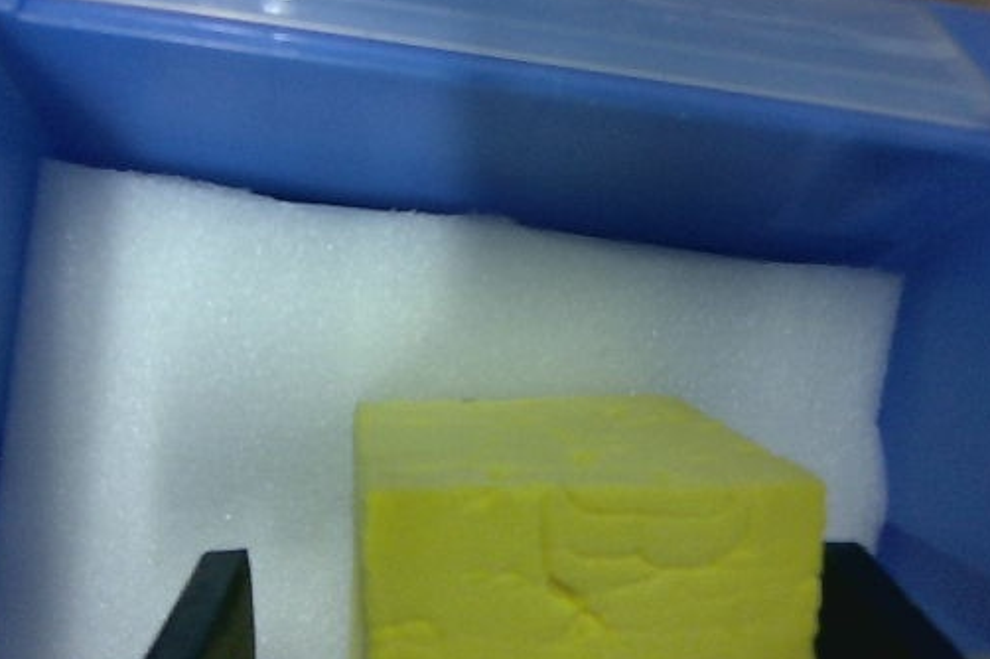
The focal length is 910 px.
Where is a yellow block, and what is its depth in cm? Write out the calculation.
Pixel: (568, 553)
Edges: (357, 554), (819, 554)
Apparent size = 819 - 357 = 462 px
Real size: about 6.0 cm
Distance from the camera = focal length * real size / apparent size = 910 * 6.0 / 462 = 11.8 cm
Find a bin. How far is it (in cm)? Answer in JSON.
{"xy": [375, 62], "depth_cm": 14.1}
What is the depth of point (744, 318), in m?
0.183
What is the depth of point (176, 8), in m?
0.137
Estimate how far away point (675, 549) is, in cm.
11.8
